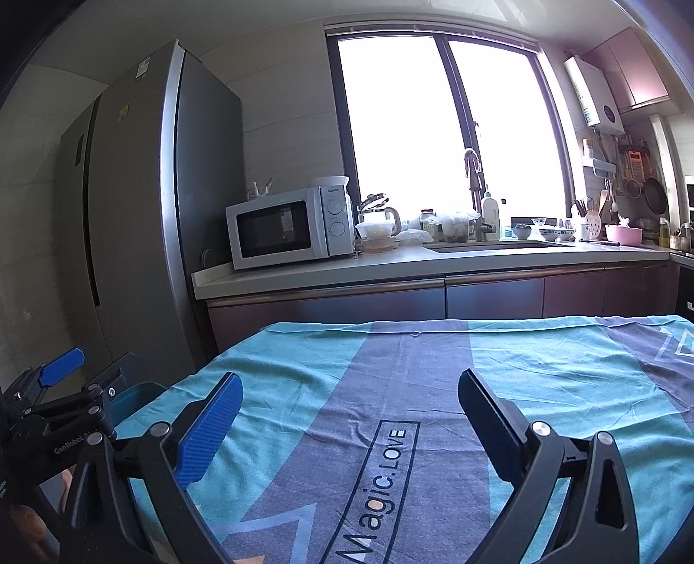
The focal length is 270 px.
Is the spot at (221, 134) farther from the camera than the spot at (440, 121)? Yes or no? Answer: no
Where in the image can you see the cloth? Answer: (391, 391)
